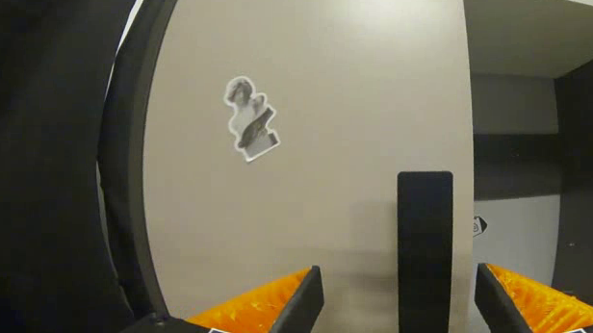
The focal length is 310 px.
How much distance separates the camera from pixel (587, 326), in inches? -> about 2.0in
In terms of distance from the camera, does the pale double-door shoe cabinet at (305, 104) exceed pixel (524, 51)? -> no
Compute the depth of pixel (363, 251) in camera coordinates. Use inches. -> about 7.1in
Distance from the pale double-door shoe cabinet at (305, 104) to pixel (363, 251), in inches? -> about 4.3in
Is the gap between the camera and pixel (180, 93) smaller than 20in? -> yes
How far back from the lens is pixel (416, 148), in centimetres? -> about 17.2cm
